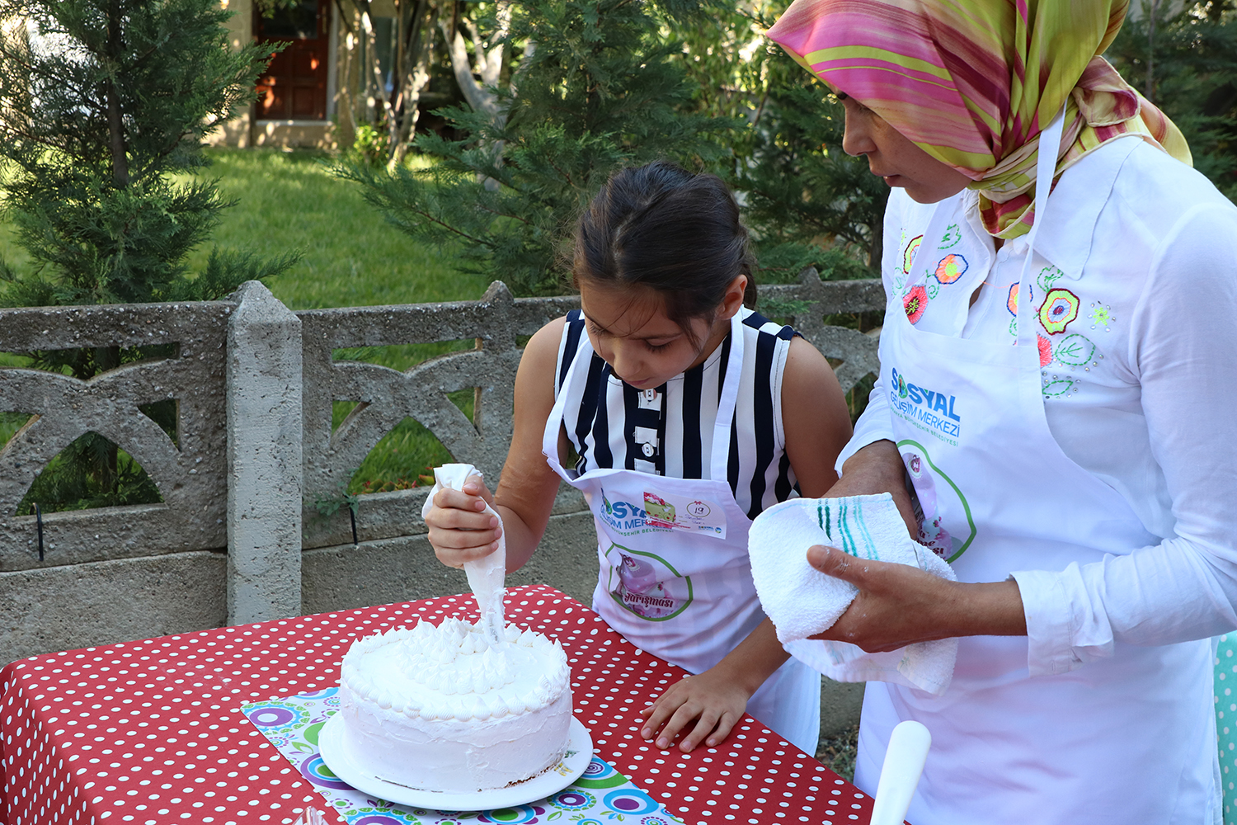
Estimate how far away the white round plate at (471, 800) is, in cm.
139.6
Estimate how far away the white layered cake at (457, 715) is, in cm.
141.9
